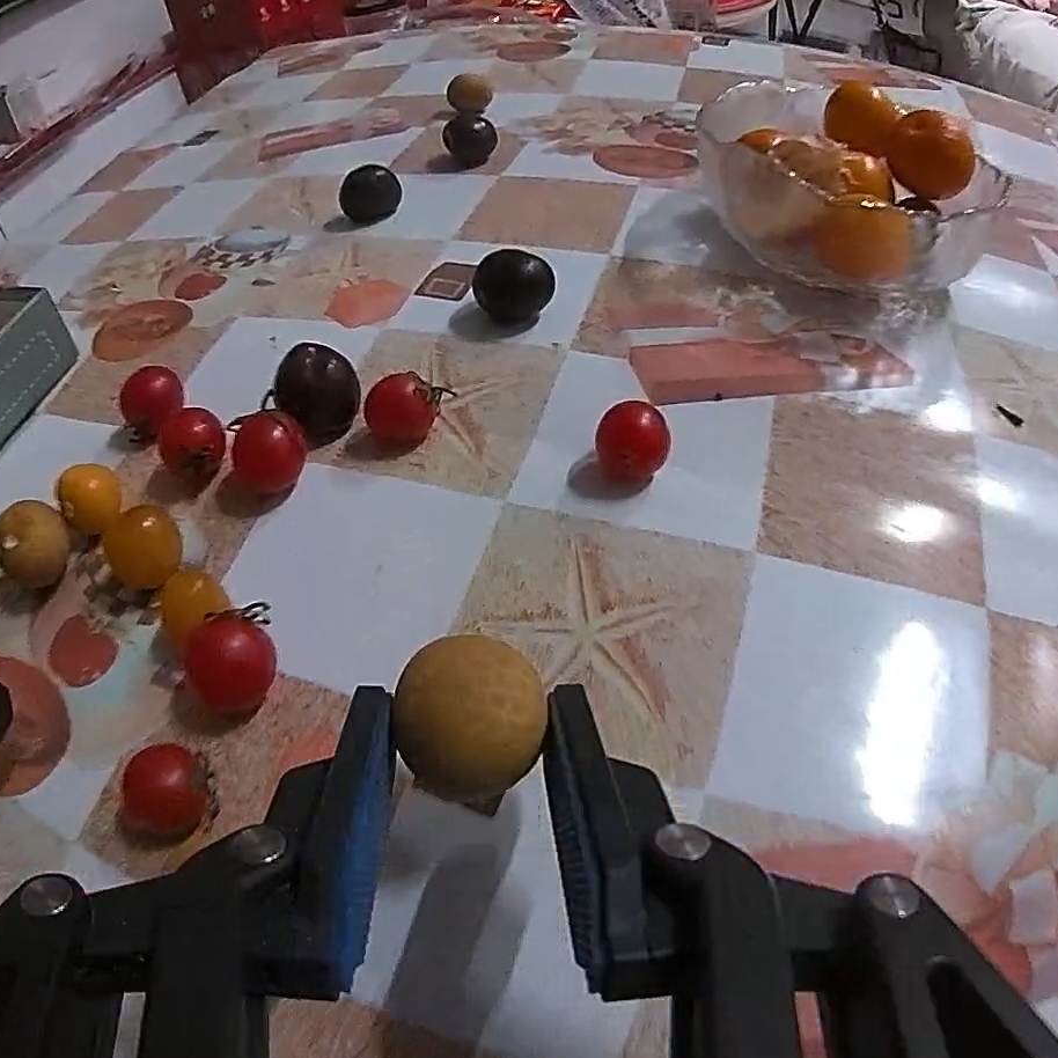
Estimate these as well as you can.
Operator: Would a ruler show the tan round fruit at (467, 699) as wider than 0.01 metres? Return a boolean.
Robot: True
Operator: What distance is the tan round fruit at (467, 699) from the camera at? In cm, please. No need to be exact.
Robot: About 11 centimetres
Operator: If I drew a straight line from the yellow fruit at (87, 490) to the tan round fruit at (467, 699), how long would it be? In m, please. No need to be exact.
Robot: About 0.14 metres
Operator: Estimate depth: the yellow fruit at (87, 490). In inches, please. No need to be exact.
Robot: About 7 inches
